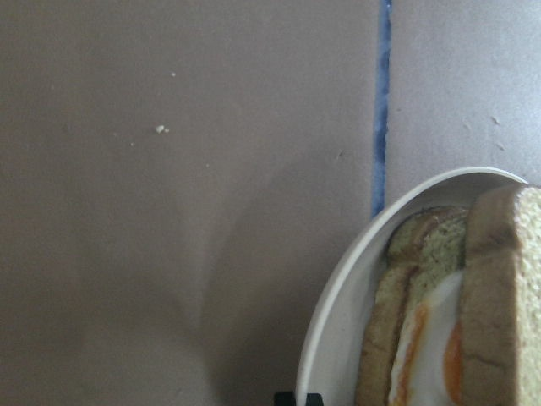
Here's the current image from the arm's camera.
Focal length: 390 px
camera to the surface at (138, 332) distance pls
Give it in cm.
16.6 cm
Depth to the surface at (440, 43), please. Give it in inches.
9.7 in
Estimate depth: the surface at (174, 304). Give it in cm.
17.2 cm
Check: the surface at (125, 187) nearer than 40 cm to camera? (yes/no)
Yes
